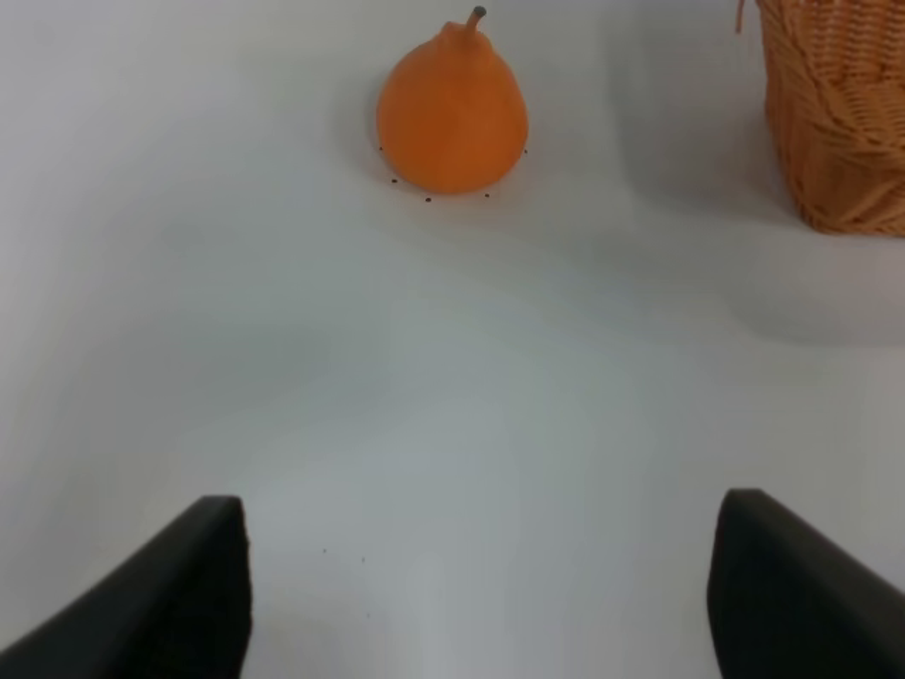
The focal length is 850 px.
How far does the TCP still need to travel forward to reach the level of the wicker basket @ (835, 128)? Give it in centimeters. No need to be exact. Leave out the unit.

27

Should the TCP slide left or right to align with the wicker basket?

right

How far am I from the orange, measured at the fingertips? Give it in centimeters. No need to be exact. Leave out the unit.

35

